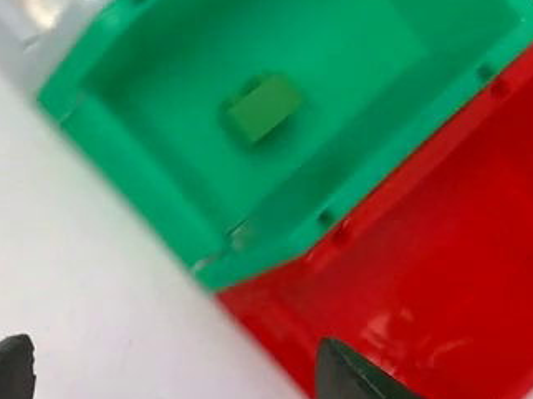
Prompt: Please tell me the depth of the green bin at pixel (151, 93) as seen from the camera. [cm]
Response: Approx. 32.2 centimetres.

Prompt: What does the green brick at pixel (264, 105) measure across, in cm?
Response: Approx. 2.1 centimetres.

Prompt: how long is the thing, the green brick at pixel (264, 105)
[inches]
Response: Approx. 1.3 inches.

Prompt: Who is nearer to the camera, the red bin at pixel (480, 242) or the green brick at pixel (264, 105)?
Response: The green brick.

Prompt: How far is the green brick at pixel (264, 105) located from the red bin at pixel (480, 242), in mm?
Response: Approx. 150 millimetres.

